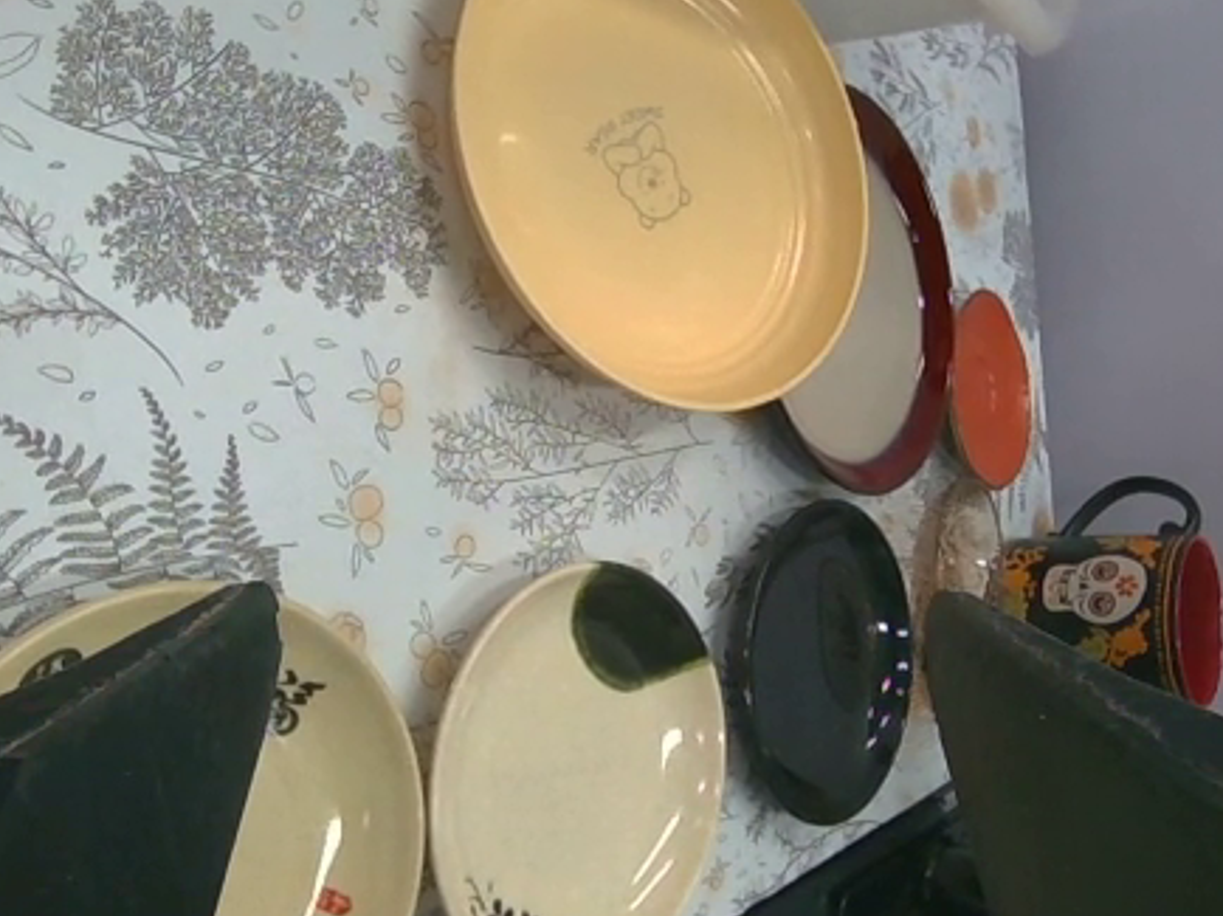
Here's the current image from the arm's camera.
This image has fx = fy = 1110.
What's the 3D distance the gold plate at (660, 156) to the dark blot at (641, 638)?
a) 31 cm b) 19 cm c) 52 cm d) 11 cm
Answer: b
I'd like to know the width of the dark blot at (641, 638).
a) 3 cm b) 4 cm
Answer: b
